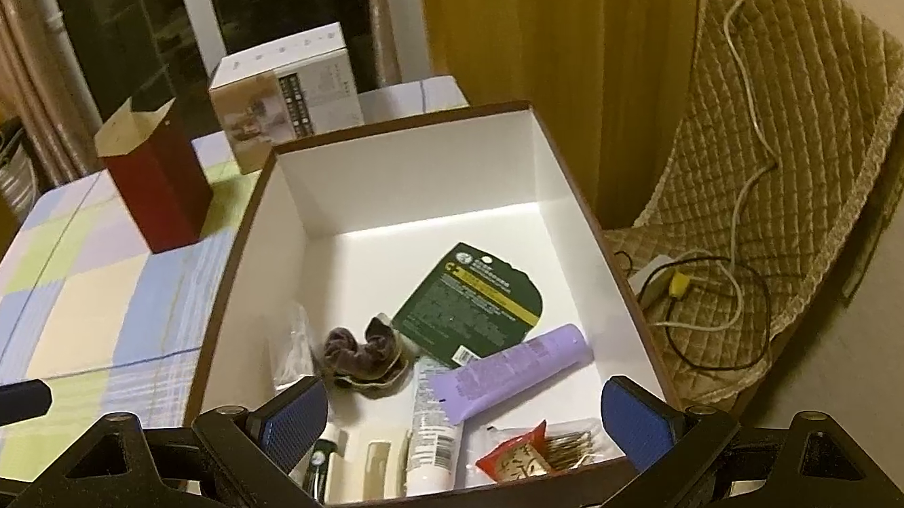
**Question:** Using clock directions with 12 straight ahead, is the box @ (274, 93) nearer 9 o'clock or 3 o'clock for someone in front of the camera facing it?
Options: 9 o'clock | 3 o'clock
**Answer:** 3 o'clock

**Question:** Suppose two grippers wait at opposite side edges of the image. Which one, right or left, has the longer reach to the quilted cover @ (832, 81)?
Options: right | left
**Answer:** left

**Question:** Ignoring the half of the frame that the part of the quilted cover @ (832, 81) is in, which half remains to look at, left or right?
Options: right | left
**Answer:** left

